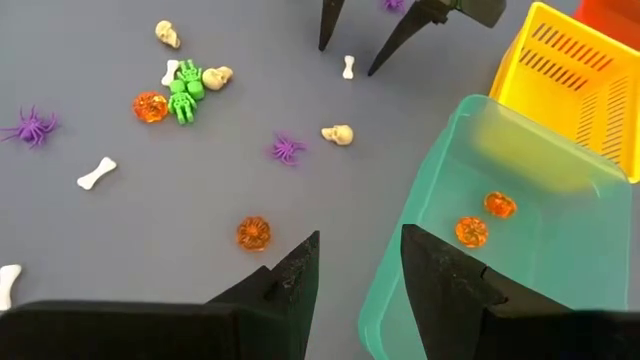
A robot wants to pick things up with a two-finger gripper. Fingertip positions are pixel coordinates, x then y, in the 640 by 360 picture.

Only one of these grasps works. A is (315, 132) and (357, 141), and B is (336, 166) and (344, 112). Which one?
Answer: B

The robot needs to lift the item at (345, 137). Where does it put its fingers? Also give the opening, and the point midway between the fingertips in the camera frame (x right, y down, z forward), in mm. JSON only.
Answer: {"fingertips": [[331, 154], [341, 121]], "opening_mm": 34, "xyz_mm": [11, -38, 264]}

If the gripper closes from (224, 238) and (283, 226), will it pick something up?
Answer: Yes

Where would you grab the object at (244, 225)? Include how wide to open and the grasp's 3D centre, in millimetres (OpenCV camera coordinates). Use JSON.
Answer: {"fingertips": [[221, 238], [287, 234]], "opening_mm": 44, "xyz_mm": [-46, 36, 222]}

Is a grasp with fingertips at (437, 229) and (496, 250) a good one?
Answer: Yes

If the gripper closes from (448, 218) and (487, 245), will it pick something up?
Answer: Yes

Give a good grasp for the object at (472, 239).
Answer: [[438, 230], [496, 234]]

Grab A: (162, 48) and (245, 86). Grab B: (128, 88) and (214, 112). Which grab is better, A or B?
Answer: B

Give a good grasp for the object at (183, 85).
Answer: [[146, 80], [225, 104]]

